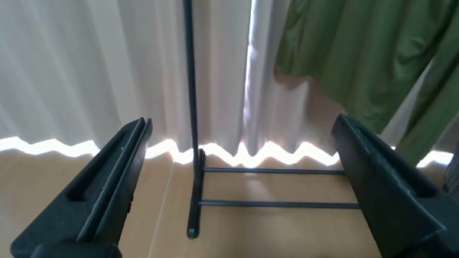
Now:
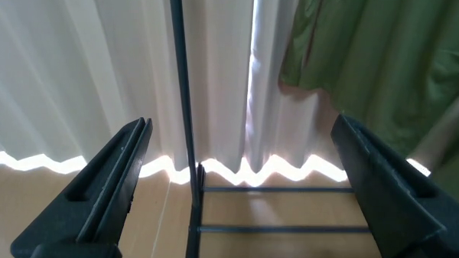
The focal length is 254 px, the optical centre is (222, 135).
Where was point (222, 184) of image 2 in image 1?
[221, 165]
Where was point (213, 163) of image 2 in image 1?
[213, 147]
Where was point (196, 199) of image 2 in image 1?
[198, 178]
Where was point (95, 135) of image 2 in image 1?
[105, 118]
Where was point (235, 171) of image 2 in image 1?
[233, 154]
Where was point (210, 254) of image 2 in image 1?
[210, 224]
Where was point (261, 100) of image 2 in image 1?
[257, 87]
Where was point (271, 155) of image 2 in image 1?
[266, 141]
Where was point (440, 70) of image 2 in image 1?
[403, 53]
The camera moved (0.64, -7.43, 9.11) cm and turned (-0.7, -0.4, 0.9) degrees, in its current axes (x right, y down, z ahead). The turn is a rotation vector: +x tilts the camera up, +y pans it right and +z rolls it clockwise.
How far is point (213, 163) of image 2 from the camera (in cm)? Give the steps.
Same point in image 1: (213, 147)
Lens distortion: small
With the camera's turn undone = (213, 147) rotated by (0.7, 0.4, -0.9) degrees = (215, 144)
Shift in y = 144 − 163 = -19 px
Pixels from centre = 144 − 135 = 9 px
Depth = (focal length × move down − pixels from centre × move ahead) ÷ shift = (254 × (-7.43) − 9 × 9.11) ÷ (-19) = (-1887.22 − 81.99) ÷ (-19) = -1969.21 ÷ (-19) = 103.6 cm
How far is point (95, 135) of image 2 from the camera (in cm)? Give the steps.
Same point in image 1: (105, 118)
Lens distortion: small
With the camera's turn undone = (105, 118) rotated by (0.7, 0.4, -0.9) degrees = (107, 117)
Shift in y = 117 − 135 = -18 px
Pixels from centre = 117 − 135 = -18 px
Depth = (focal length × move down − pixels from centre × move ahead) ÷ shift = (254 × (-7.43) − (-18) × 9.11) ÷ (-18) = (-1887.22 − (-163.98)) ÷ (-18) = -1723.24 ÷ (-18) = 95.7 cm
